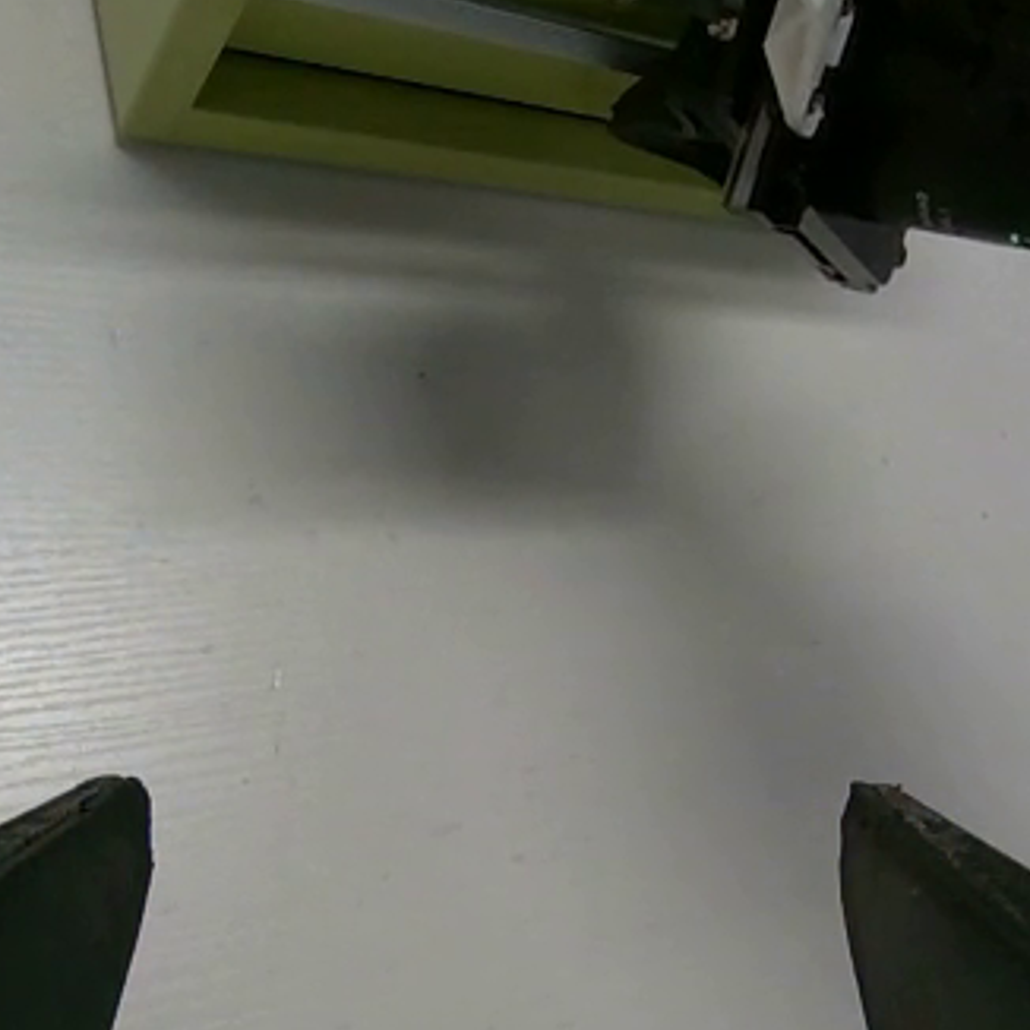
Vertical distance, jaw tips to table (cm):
16.9
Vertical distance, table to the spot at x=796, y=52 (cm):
15.3
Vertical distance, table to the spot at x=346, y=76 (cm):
2.1
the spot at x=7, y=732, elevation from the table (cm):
0.0
